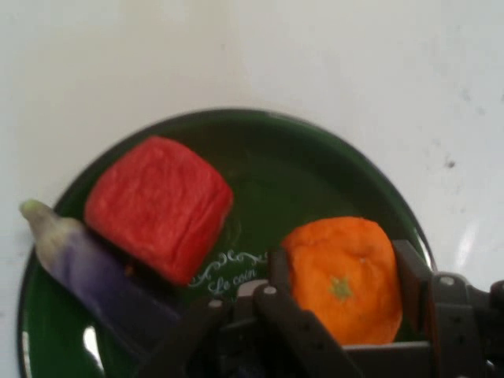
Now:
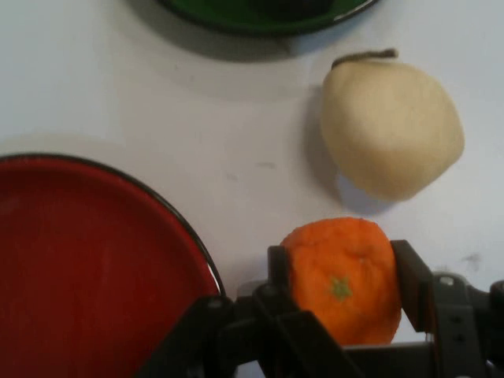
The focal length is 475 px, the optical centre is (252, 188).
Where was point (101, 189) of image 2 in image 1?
out of view
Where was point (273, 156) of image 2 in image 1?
out of view
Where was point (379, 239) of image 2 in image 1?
moved
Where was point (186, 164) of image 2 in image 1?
out of view
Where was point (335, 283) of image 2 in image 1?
moved
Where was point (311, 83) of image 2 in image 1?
out of view
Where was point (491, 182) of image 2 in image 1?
out of view
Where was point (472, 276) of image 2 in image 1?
out of view
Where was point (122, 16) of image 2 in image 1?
out of view
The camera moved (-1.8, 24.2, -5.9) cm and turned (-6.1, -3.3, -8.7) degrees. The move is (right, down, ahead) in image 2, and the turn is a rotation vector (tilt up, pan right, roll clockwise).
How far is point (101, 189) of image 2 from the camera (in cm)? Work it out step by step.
Same point in image 1: out of view, so can't triangulate
Depth by eye ~ 28.5 cm
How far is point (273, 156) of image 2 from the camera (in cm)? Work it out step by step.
Same point in image 1: out of view, so can't triangulate
Depth by eye ~ 31.2 cm
